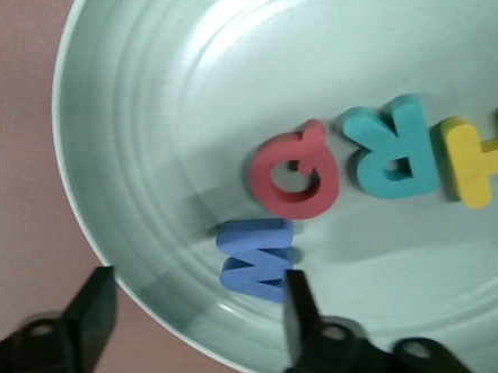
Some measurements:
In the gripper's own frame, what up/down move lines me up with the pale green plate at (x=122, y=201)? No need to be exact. up by 3 cm
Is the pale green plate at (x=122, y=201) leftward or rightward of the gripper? left
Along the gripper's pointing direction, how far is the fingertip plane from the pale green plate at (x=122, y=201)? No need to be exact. ~2 cm
